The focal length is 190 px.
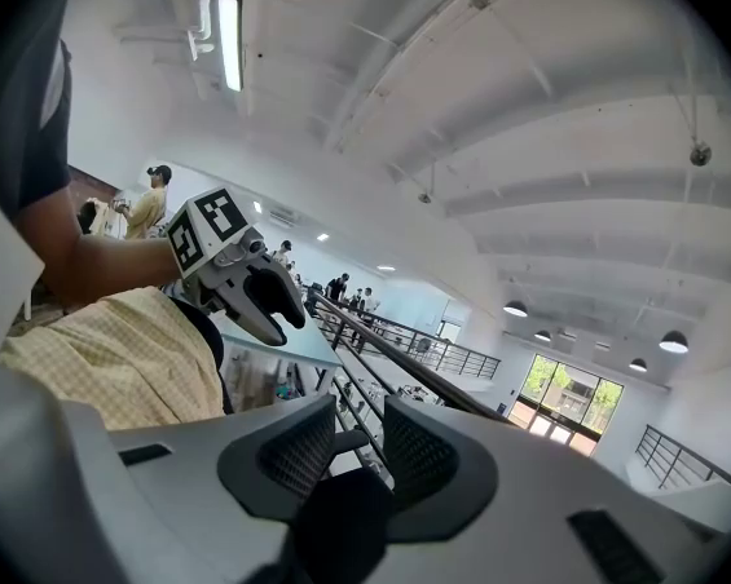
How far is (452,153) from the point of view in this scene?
94.13 inches

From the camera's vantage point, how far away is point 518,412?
581.6cm

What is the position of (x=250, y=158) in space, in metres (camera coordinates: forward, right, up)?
(2.808, -2.029, 2.409)

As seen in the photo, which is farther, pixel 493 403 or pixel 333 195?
pixel 493 403

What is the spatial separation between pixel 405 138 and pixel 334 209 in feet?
5.797

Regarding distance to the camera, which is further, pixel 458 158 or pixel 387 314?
pixel 387 314

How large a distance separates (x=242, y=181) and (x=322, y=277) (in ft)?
13.725

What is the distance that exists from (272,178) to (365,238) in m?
2.104

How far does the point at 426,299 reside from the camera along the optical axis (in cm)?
640.2

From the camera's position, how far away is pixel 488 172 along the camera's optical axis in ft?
8.774

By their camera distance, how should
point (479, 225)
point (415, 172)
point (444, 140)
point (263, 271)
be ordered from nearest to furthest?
1. point (263, 271)
2. point (444, 140)
3. point (415, 172)
4. point (479, 225)

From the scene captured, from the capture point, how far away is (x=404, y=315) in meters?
6.487

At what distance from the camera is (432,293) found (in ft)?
20.614

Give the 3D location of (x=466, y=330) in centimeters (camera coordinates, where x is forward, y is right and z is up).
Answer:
(578.4, 325.1, -120.4)

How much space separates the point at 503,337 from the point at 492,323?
1542 millimetres

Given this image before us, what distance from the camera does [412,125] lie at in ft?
7.612

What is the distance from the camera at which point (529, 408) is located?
5434 millimetres

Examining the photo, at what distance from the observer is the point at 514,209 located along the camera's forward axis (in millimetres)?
3063

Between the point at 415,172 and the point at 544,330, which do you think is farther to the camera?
the point at 544,330

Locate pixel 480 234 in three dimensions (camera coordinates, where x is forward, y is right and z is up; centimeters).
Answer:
(448.5, 292.8, 149.5)

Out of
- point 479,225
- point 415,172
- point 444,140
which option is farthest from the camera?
point 479,225

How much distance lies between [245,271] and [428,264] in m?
4.728

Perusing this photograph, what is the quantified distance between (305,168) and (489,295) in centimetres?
606.6
